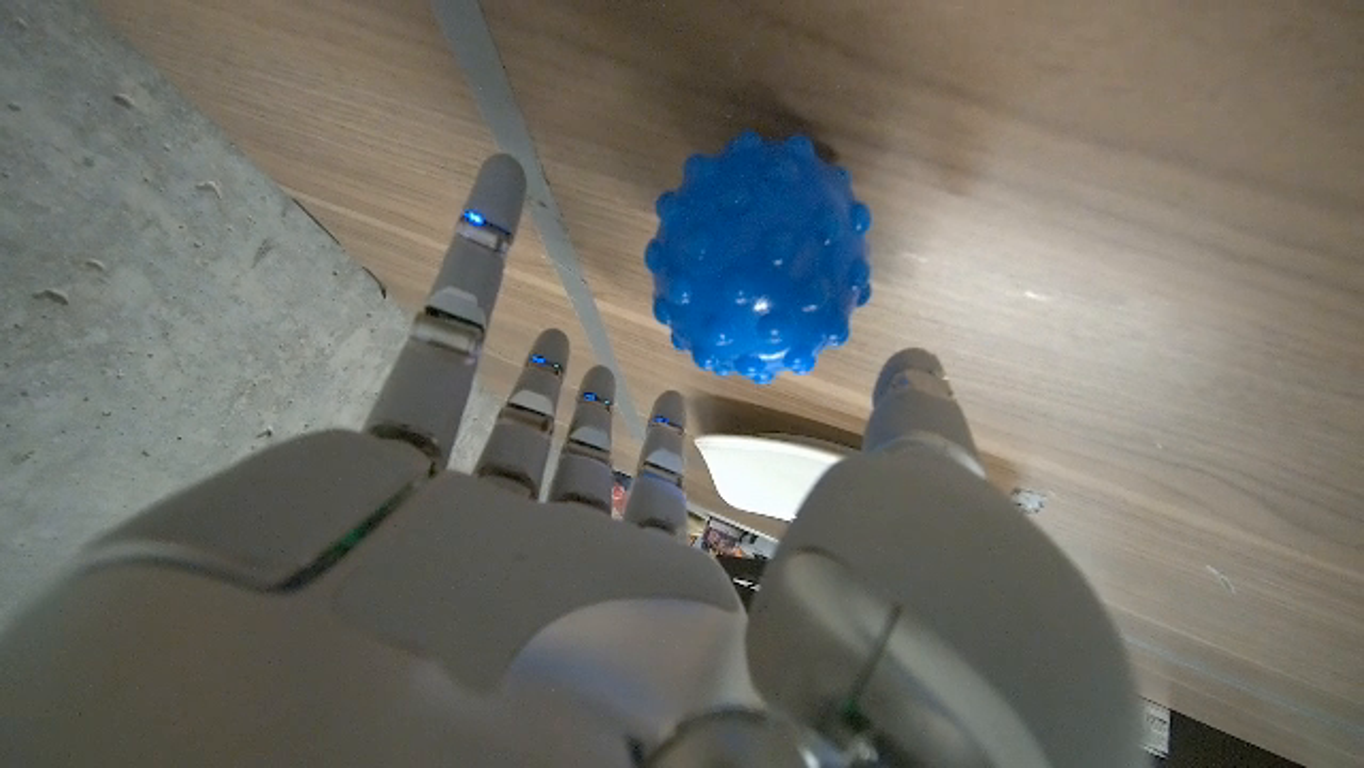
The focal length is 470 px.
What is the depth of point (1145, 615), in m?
0.35
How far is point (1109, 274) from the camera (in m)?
0.13
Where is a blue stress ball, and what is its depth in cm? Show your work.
Location: (755, 257)
Edges: (646, 255), (866, 261)
Apparent span = sqrt((866 - 646)^2 + (261 - 255)^2) = 220 px
Actual span ≈ 5.5 cm
Depth = focal length * actual span / apparent span = 470 * 5.5 / 220 = 11.8 cm
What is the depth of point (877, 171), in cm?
13.1
